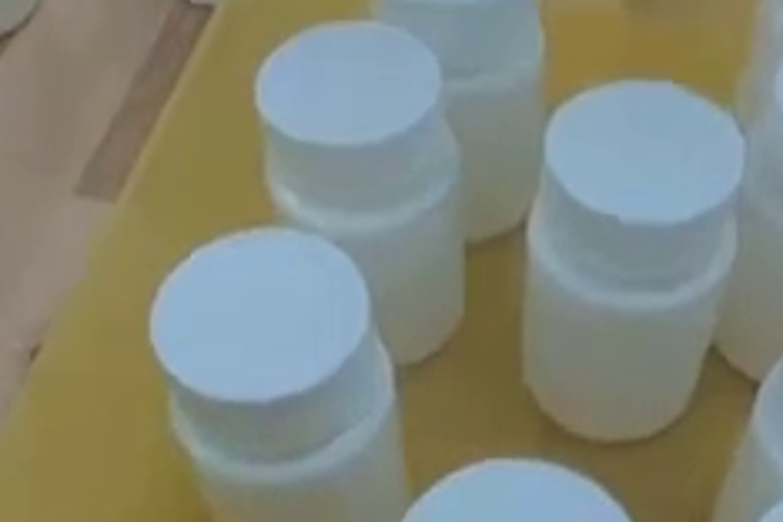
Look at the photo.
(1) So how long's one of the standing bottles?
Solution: Roughly 0.074 m.
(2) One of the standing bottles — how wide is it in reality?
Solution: Roughly 0.038 m.
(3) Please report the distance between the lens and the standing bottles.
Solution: Roughly 0.191 m.
